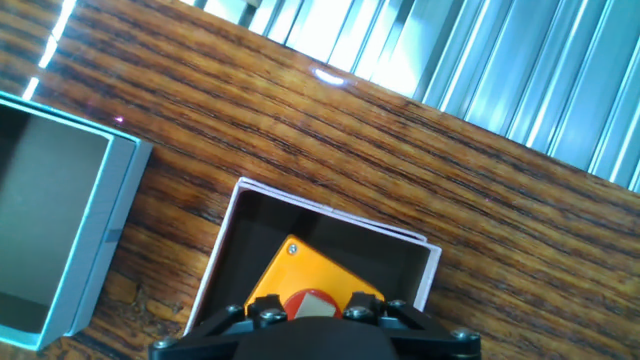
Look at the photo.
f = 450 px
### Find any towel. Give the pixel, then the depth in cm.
not found

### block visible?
yes

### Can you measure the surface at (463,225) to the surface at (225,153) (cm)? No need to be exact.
21

